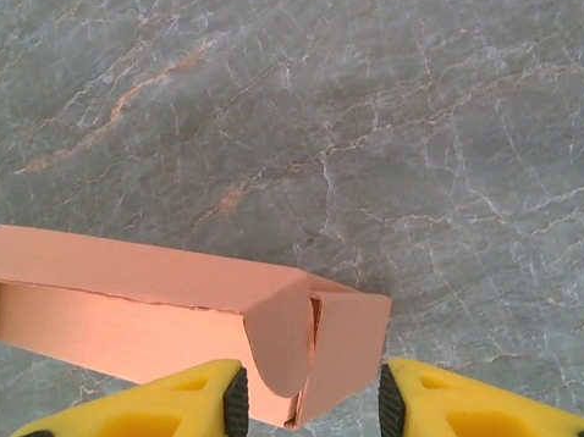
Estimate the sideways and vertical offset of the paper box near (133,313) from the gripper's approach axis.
Move the gripper 6.2 centimetres left and 3.4 centimetres down.
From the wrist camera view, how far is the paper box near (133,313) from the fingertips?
About 9.4 centimetres straight-line.
